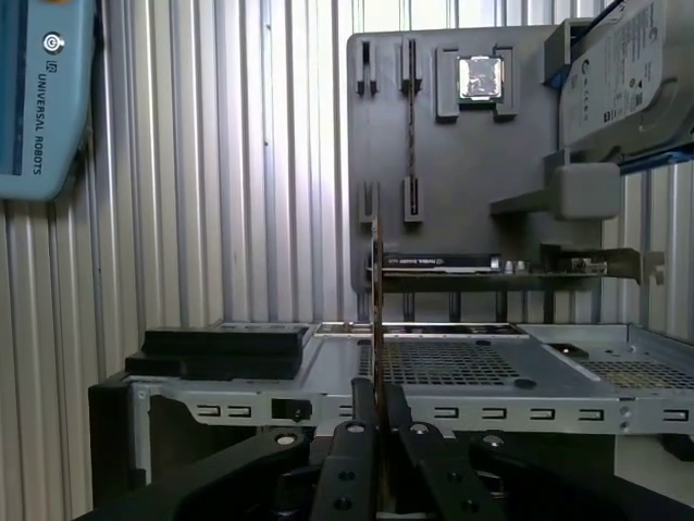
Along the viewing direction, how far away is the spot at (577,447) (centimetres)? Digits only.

24.8

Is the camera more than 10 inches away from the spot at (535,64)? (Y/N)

Y

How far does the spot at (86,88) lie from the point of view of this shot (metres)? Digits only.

0.339

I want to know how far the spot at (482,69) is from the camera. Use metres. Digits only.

0.336

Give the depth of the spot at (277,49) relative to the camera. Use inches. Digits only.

14.3

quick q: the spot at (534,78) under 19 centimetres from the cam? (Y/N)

N

